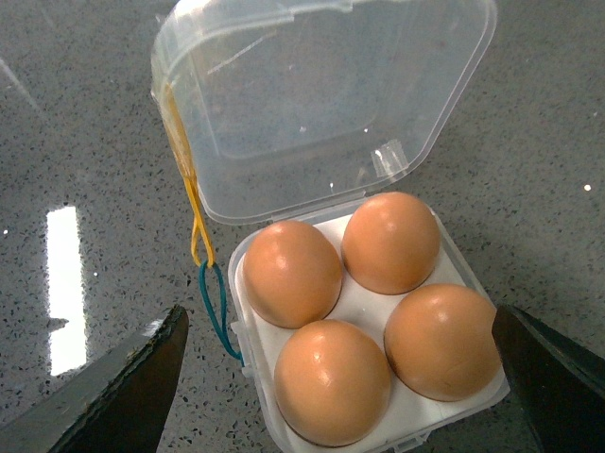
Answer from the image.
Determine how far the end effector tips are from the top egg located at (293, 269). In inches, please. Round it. 2in.
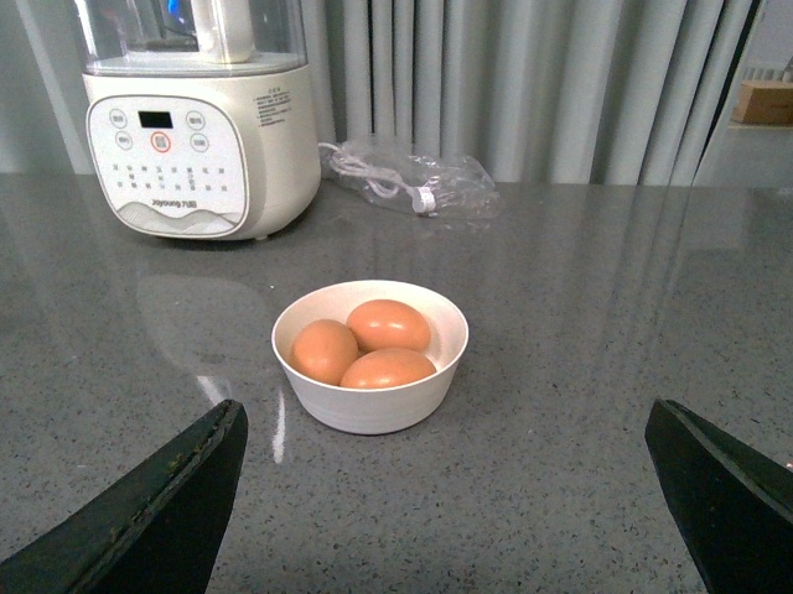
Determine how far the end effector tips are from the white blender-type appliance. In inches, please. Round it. 16in.
